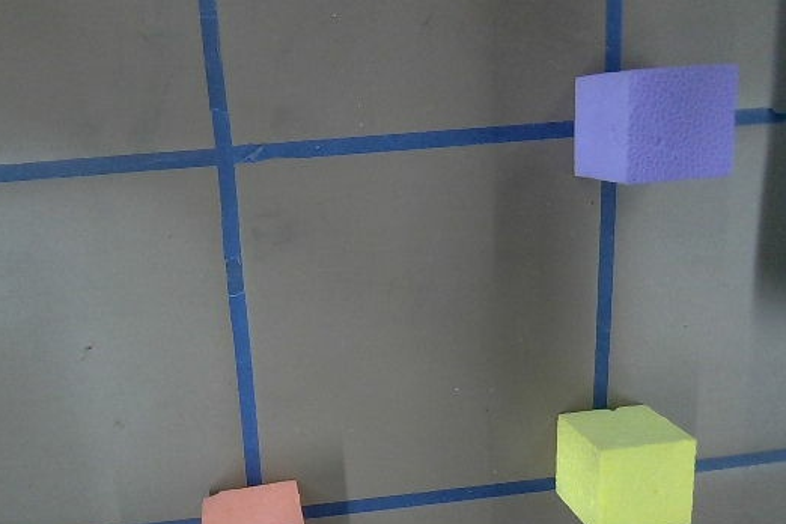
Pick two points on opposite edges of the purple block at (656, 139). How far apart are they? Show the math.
Physical span ≈ 5.8 cm
Opposite edges: (656, 68), (656, 181)
Apparent span = 181 - 68 = 113 px
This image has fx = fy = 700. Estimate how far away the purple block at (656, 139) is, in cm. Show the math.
Depth = focal length * physical span / apparent span = 700 * 5.8 / 113 = 35.9 cm
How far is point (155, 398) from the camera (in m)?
0.44
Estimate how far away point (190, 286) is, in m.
0.43
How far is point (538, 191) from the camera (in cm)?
43.5
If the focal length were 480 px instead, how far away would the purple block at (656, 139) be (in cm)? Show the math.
Depth = focal length * physical span / apparent span = 480 * 5.8 / 113 = 24.6 cm
